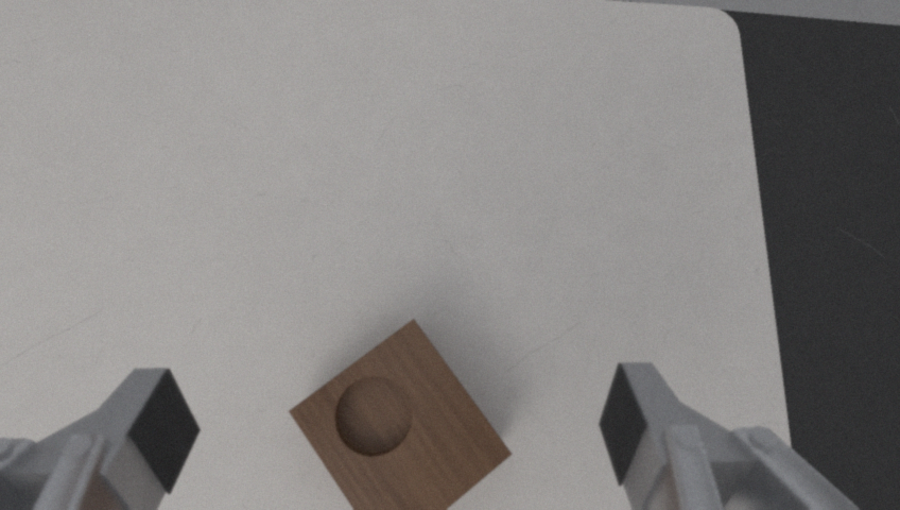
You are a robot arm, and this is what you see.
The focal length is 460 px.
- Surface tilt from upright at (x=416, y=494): 90 degrees
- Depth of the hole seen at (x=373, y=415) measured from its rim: 7 mm
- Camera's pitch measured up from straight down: 12 degrees
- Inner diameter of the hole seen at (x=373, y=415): 28 mm
